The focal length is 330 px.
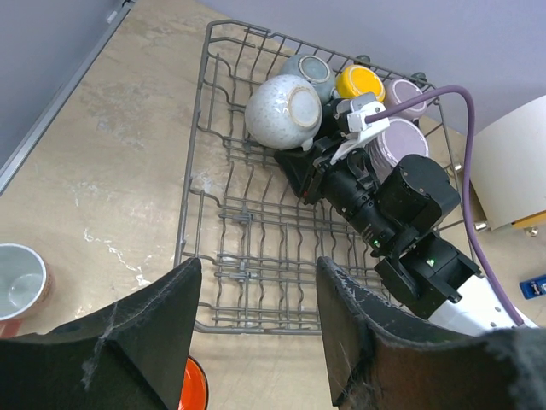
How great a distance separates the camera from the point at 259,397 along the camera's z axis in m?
0.416

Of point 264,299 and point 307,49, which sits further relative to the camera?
point 307,49

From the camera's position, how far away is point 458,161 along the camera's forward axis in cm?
68.4

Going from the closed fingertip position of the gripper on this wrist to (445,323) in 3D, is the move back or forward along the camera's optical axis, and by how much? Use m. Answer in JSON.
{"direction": "forward", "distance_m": 0.183}

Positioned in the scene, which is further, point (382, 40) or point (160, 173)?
point (382, 40)

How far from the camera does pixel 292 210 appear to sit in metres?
0.522

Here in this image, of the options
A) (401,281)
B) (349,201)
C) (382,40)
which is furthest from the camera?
(382,40)

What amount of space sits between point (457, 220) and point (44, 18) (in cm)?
73.4

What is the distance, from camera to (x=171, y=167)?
18.90 inches

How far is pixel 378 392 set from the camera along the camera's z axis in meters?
0.065

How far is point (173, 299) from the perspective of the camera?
10.5 cm

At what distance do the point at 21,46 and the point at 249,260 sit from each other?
1.273 ft

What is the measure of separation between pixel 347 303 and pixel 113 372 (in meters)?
0.059

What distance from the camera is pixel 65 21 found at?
46.0cm

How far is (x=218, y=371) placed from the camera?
16.15 inches

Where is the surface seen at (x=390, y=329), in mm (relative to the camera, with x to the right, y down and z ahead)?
(24, 26, 71)

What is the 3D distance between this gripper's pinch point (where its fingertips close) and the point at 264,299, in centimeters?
32.5

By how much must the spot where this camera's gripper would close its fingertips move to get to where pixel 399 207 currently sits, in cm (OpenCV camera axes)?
(13.3, -2.6, 18.9)

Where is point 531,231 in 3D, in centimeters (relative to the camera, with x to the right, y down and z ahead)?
(47.3, 4.3, 60.9)

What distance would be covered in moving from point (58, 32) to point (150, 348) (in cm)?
53.3

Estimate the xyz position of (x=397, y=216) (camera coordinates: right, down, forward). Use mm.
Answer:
(126, 9, 348)

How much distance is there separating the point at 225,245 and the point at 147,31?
386mm

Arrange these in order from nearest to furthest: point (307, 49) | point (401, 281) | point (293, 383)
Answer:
point (401, 281) < point (293, 383) < point (307, 49)

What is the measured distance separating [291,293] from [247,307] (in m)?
0.069

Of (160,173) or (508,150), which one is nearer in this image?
(160,173)

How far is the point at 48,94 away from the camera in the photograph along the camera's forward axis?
0.464 m

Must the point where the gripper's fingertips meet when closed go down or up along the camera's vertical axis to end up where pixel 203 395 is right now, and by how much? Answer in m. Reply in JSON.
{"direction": "down", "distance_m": 0.158}
